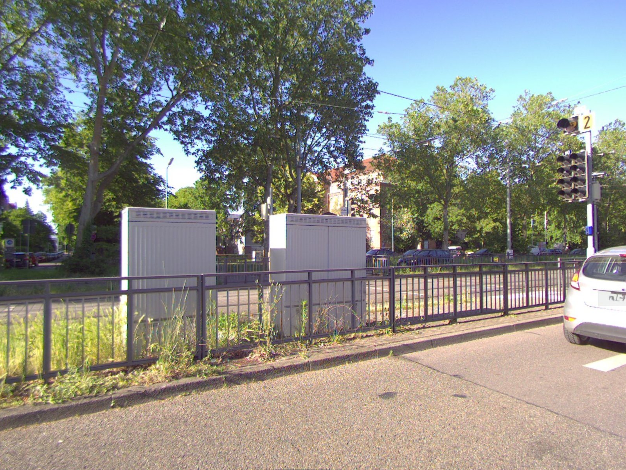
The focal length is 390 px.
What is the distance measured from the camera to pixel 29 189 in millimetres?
23029

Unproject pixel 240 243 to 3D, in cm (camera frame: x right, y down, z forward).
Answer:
(-1285, 137, 6745)

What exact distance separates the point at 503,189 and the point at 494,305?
39963 mm

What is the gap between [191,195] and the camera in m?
67.9

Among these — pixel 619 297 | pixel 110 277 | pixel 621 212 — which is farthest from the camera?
pixel 621 212

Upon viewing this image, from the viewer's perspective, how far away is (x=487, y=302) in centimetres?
827

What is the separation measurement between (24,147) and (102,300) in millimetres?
17068

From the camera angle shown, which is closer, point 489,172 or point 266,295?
point 266,295

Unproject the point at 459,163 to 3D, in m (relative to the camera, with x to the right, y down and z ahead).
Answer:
(15.87, -7.42, 42.30)

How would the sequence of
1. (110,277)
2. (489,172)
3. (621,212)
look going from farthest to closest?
1. (621,212)
2. (489,172)
3. (110,277)

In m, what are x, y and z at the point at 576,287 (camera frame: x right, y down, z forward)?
(3.62, 0.70, 5.37)

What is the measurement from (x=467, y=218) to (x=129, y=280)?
61.4 metres

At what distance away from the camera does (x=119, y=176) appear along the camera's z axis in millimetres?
38302

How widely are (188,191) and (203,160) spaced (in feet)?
151

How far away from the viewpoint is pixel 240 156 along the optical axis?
24.7 m

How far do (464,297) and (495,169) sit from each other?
44.4 metres

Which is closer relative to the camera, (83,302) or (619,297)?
(619,297)

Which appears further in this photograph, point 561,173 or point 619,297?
point 561,173

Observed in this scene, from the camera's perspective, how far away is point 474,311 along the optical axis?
6.88 metres

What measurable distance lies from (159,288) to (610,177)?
67078mm

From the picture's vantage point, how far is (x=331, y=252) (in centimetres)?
556

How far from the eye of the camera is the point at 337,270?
562 cm

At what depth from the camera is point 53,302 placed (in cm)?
897
